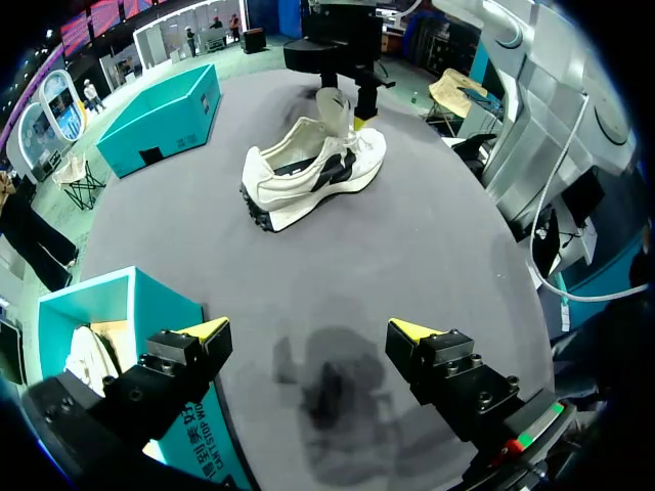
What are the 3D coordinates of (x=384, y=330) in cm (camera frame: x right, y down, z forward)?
(8.3, 11.2, 25.8)

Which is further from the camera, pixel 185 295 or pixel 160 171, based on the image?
pixel 160 171

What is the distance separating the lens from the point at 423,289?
28.5 centimetres

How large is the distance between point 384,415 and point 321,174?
1.108 ft

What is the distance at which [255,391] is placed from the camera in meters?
0.22

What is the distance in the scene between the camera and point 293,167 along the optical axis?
0.33 meters

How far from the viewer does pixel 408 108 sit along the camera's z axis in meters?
0.56

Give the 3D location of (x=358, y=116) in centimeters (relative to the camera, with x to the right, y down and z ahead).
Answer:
(5.3, -17.9, 25.9)

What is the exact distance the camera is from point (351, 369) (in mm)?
234

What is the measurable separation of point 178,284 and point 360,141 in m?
0.38

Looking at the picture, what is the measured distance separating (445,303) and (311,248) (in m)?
0.22

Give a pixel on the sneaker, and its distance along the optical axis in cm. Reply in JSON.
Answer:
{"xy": [307, 175], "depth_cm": 27.8}

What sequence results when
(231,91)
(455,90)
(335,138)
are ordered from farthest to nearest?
1. (455,90)
2. (231,91)
3. (335,138)

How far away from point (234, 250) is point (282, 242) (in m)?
0.07

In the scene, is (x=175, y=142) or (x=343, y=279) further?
(x=175, y=142)

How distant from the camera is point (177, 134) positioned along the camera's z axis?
376 mm

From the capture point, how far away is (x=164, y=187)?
1.210 ft

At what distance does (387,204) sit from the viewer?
14.00 inches
